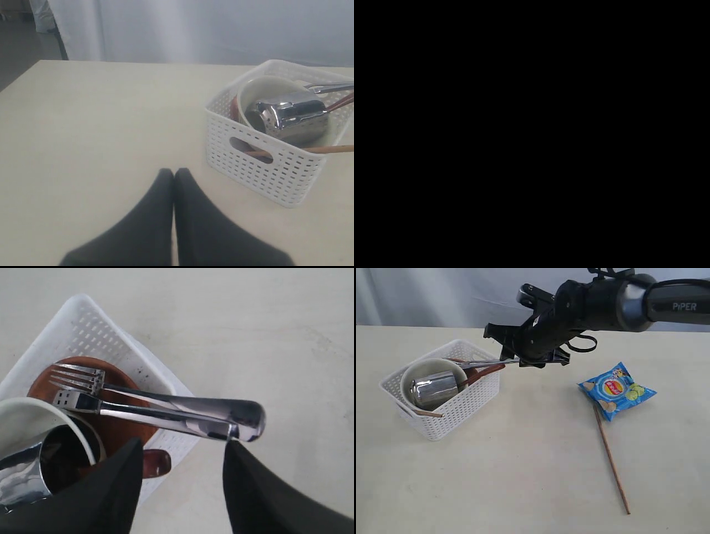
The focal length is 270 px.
**Question:** Which lies at the greater depth: the matte tabletop at (83, 122) or the spot at pixel (286, 44)?
**Answer:** spot at pixel (286, 44)

**Question:** Taking depth into account, what's the distance between the matte tabletop at (83, 122) and the spot at pixel (286, 44) in m? Just the number.
**Answer:** 0.733

**Question:** What's the length of the vector from the spot at pixel (230, 85) to the spot at pixel (46, 211) in m? Just the number.
**Answer:** 0.287

